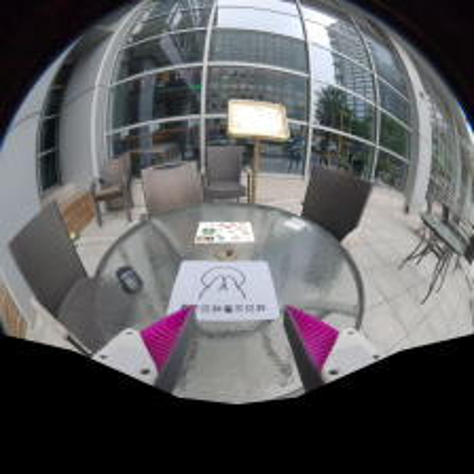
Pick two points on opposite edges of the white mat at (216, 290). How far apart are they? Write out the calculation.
Physical span ≈ 26.9 cm
Opposite edges: (172, 290), (274, 290)
Span in the image = 274 − 172 = 102 px
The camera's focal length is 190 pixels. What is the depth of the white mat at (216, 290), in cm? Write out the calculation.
Depth = focal length × physical span ÷ span in the image = 190 × 26.9 ÷ 102 = 50.1 cm
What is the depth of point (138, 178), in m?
2.924
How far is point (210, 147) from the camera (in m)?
2.425
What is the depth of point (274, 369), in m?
0.285
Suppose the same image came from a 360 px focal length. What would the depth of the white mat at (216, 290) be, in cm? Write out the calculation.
Depth = focal length × physical span ÷ span in the image = 360 × 26.9 ÷ 102 = 94.9 cm
